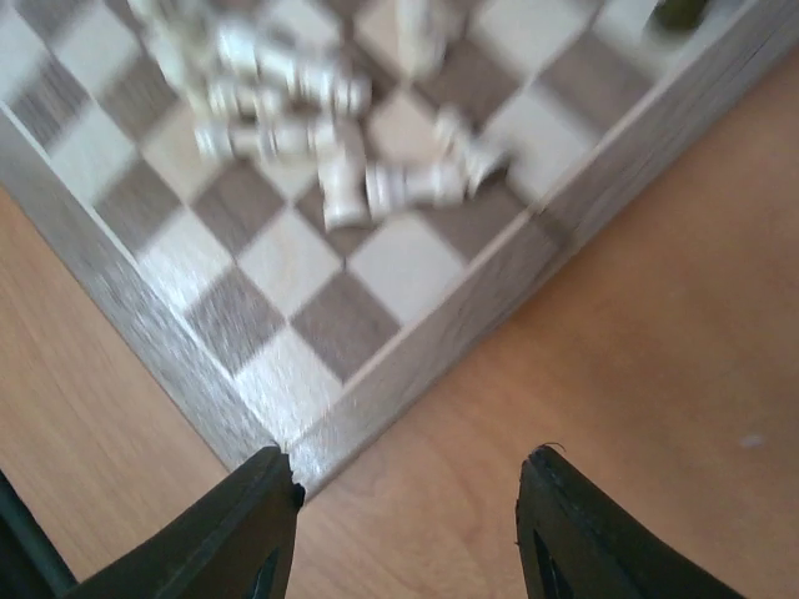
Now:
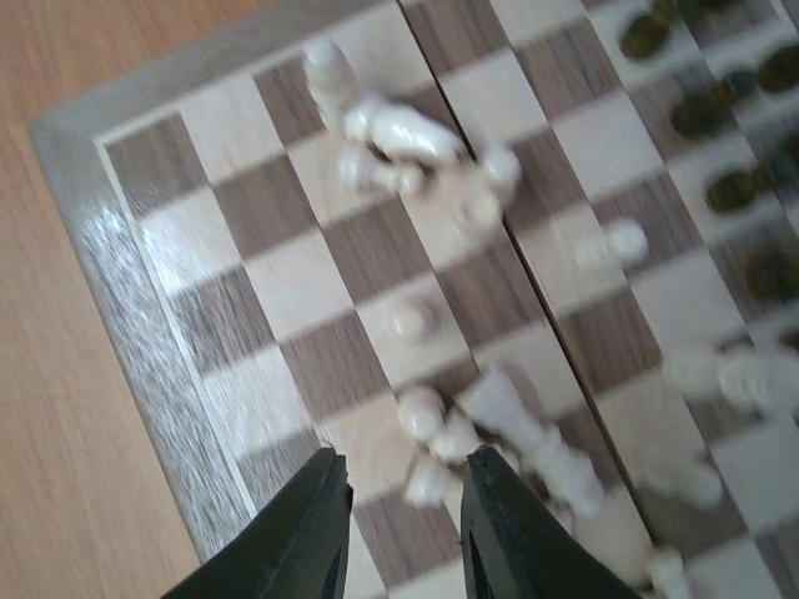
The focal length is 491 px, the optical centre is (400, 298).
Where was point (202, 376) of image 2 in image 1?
[49, 152]
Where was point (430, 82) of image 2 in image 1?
out of view
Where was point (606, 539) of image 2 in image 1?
[400, 139]
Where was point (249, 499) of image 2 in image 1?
[110, 232]
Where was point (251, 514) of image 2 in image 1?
[115, 243]
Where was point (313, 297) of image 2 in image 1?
[109, 52]
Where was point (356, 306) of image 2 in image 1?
[142, 44]
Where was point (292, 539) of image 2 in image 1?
on the gripper
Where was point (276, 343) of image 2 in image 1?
[94, 101]
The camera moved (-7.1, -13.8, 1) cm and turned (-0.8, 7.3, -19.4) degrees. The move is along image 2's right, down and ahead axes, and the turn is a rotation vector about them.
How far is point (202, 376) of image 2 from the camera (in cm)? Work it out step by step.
Match in image 1: (49, 152)
Lens distortion: small
Corrected for the turn = (49, 152) rotated by (0.8, -7.3, 19.4) degrees = (24, -2)
Shift in y = -2 - 376 = -378 px
Pixels from centre = -2 - 298 = -300 px
Depth = (focal length × move down - pixels from centre × move ahead) / shift = (491 × (-13.8) - (-300) × 1) / (-378) = (-6775.8 - (-300)) / (-378) = -6475.8 / (-378) = 17.1 cm
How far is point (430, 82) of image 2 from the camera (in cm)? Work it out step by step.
Match in image 1: out of view, so can't triangulate
Estimated depth ≈ 17.2 cm
